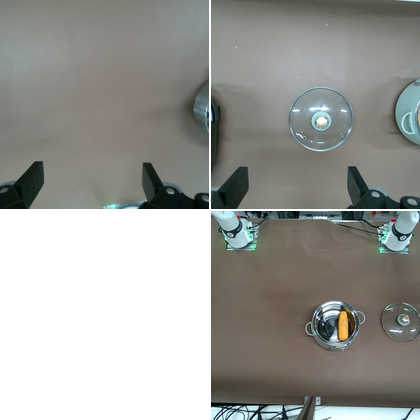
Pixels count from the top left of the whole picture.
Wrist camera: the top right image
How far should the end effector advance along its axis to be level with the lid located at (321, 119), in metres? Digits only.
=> 0.436
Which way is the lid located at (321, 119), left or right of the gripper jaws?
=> right
